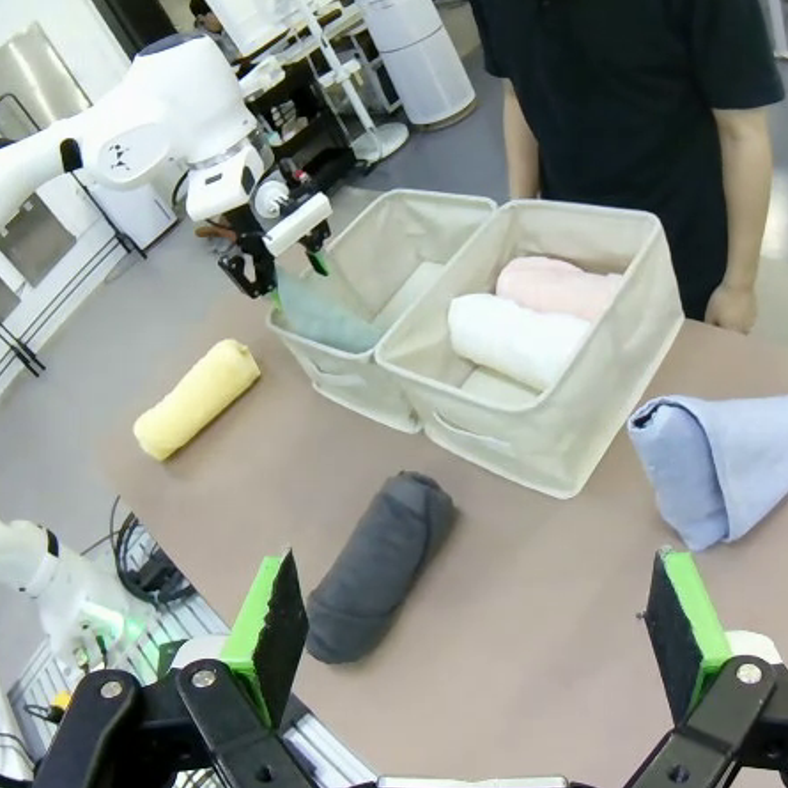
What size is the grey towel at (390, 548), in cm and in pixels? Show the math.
True span ~ 21.3 cm
Endpoints: (317, 659), (435, 482)
Apparent span = sqrt((435 - 317)**2 + (659 - 482)**2) = 213 px
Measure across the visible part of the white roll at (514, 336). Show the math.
True span ~ 7.5 cm
Endpoints: (505, 374), (522, 307)
Apparent span = sqrt((522 - 505)**2 + (374 - 307)**2) = 69 px
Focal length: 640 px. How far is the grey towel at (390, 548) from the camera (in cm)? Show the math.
Distance from the camera = focal length * true span / apparent span = 640 * 21.3 / 213 = 64.0 cm
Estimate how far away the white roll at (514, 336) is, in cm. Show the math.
Distance from the camera = focal length * true span / apparent span = 640 * 7.5 / 69 = 69.6 cm
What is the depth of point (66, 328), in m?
3.680
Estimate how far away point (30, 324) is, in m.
3.580
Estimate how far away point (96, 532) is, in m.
2.285
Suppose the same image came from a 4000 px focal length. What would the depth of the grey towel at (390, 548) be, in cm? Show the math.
Distance from the camera = focal length * true span / apparent span = 4000 * 21.3 / 213 = 400.0 cm
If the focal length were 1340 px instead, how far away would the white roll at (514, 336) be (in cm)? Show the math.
Distance from the camera = focal length * true span / apparent span = 1340 * 7.5 / 69 = 145.7 cm
